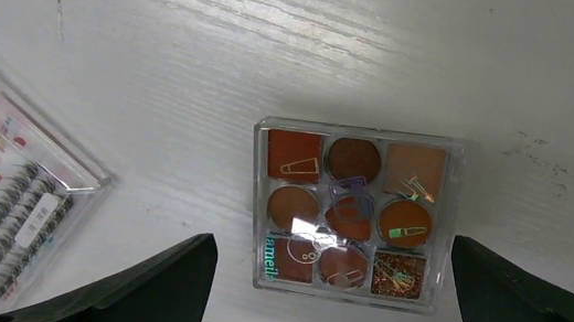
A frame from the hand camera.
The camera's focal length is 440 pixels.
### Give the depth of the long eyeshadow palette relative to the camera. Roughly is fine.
approximately 0.15 m

